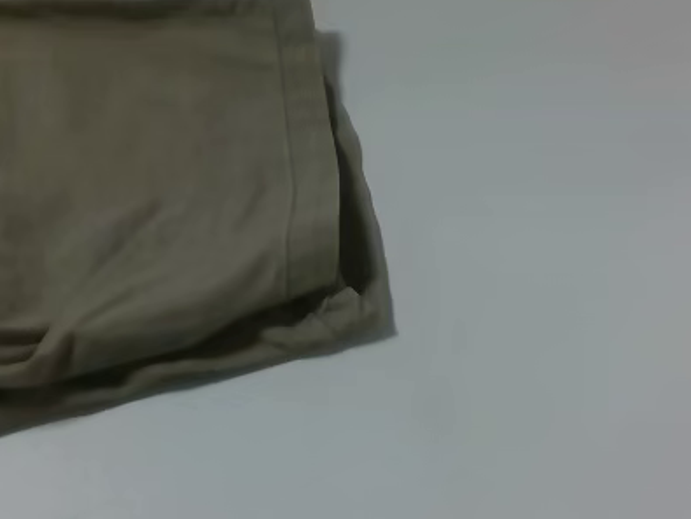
Operator: which is deeper the spot at (114, 102) or the spot at (174, 373)
Robot: spot at (114, 102)
Operator: Give the 3D distance separating the spot at (4, 102) and the spot at (62, 194). I need it in centimeters. Digits only.
Robot: 7.8
Operator: please estimate depth for the spot at (62, 194)
I need it in centimeters. Digits only.
Robot: 52.5
